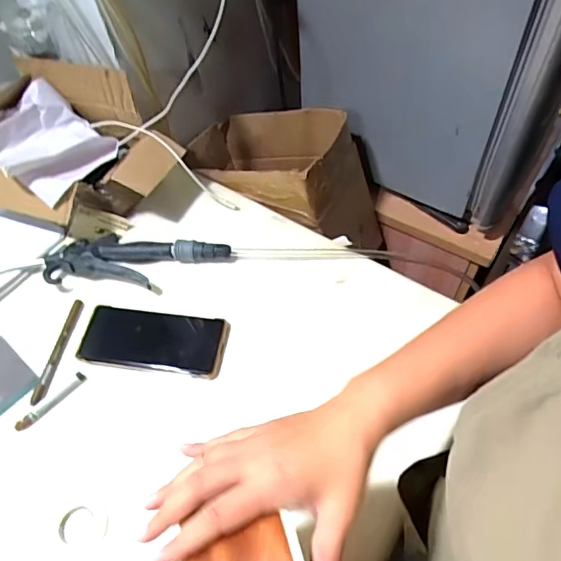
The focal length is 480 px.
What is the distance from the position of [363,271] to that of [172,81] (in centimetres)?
43.4

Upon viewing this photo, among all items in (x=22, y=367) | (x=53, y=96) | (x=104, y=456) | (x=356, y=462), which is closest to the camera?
(x=356, y=462)

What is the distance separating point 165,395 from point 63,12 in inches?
20.34

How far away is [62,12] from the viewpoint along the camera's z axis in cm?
65.5

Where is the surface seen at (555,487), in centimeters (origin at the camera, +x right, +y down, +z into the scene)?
(11.0, 8.3, 18.6)

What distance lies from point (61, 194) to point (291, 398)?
379mm

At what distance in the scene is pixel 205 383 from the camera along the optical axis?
53.5cm

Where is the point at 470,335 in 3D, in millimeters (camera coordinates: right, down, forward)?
(131, 38, 326)

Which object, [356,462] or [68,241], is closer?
[356,462]

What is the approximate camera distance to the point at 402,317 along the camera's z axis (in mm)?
569

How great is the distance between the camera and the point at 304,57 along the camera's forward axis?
75.3 centimetres

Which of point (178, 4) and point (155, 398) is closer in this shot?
point (155, 398)

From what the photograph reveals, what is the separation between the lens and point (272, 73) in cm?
88.8

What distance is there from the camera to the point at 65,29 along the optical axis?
0.680m

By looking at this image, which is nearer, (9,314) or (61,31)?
(9,314)

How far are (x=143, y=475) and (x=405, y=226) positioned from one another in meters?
0.588

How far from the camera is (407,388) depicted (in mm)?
316

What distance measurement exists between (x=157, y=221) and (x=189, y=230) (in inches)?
2.03

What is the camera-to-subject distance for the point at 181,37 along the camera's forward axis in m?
0.743

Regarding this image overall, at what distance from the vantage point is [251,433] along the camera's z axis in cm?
33.1

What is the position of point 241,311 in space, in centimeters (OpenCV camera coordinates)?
(-4.7, 3.8, 58.3)

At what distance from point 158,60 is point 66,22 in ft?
0.424

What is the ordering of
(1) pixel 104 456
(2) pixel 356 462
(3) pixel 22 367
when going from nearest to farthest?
(2) pixel 356 462
(1) pixel 104 456
(3) pixel 22 367
